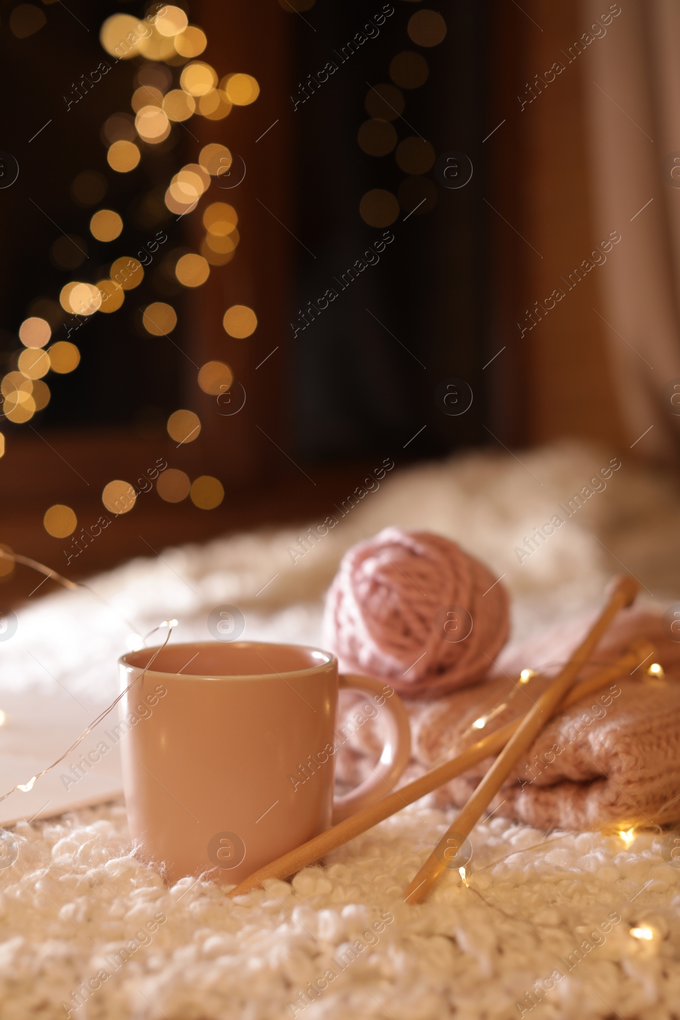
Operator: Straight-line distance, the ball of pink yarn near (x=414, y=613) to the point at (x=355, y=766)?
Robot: 7.6 cm
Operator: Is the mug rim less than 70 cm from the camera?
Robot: yes
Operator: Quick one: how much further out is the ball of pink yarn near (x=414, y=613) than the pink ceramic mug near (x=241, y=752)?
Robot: 12.2 cm
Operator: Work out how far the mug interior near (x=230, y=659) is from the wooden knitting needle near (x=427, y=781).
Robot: 9.7 cm
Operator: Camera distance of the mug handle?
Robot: 50.2 cm
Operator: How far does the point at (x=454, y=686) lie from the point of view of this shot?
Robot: 58.3 cm
